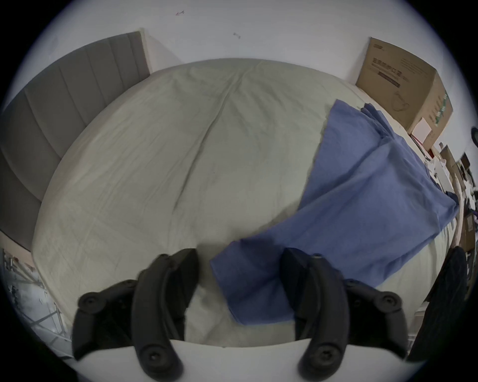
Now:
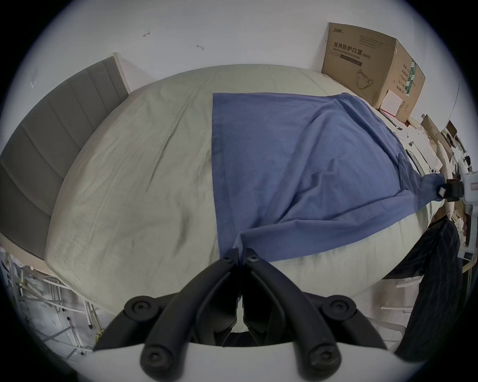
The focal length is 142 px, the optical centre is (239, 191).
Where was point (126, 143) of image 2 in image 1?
[142, 123]
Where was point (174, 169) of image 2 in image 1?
[226, 178]
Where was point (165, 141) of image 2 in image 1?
[205, 128]
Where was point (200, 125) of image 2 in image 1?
[257, 117]
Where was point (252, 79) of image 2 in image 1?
[299, 78]
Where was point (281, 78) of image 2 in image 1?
[327, 85]
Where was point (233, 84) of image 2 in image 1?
[281, 79]
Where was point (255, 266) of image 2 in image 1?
on the gripper
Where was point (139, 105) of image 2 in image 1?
[162, 83]
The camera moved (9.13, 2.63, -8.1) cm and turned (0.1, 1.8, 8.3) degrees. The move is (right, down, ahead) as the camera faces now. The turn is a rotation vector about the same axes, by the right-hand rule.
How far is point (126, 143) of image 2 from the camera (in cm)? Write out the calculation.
Same point in image 1: (142, 123)
Lens distortion: too large to triangulate
Depth by eye ~ 28.4 cm
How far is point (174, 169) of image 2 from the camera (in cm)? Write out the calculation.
Same point in image 1: (226, 178)
Lens distortion: too large to triangulate
Depth by eye ~ 22.3 cm
